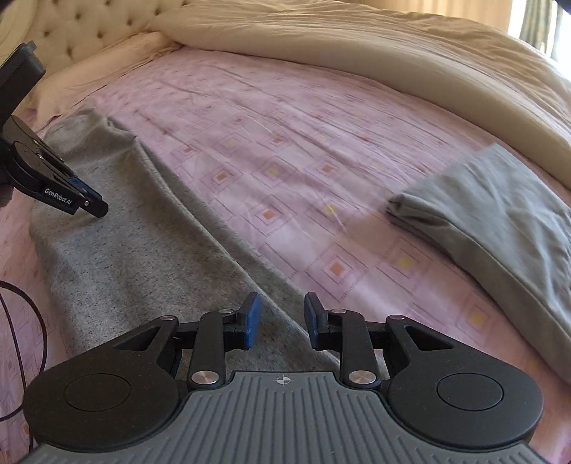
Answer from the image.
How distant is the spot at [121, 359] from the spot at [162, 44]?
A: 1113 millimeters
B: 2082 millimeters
A

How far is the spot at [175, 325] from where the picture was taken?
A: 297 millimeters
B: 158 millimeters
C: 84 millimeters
C

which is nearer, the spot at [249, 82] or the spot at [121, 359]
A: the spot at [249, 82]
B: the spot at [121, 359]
B

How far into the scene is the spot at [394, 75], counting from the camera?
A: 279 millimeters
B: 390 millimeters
B

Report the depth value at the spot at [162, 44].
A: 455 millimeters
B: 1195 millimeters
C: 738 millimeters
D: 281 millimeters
C

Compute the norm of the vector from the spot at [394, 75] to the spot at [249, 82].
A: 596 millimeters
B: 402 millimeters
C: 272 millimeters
C

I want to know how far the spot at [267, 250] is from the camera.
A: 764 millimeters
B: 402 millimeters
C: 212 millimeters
C

